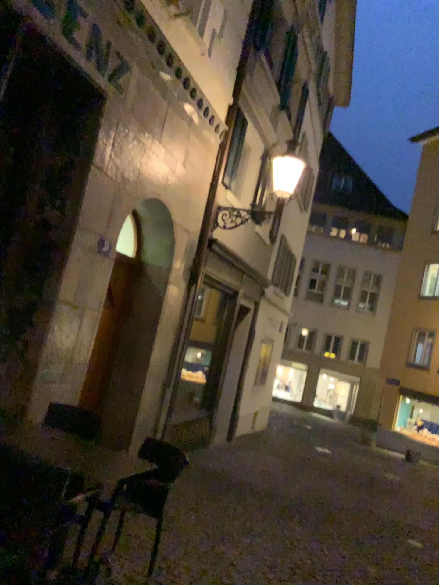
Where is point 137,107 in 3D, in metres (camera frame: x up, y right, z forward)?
(1.76, -0.80, 4.82)

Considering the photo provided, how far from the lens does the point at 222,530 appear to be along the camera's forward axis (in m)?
4.30

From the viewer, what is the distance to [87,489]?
2.83 m

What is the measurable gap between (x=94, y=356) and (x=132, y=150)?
2.09 m

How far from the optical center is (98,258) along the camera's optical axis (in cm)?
465

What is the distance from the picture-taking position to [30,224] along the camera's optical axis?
14.1ft

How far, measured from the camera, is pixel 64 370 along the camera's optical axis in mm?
4449

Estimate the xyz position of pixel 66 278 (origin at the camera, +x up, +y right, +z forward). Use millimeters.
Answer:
(64, -1323, 4242)

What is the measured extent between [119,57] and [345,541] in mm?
4873

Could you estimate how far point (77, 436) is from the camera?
3684 millimetres

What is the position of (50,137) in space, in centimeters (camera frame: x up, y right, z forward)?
(134, -151, 439)

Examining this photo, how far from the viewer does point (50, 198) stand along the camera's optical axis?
4285 mm

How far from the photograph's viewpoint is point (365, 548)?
14.4 feet

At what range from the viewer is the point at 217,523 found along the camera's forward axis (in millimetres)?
4492
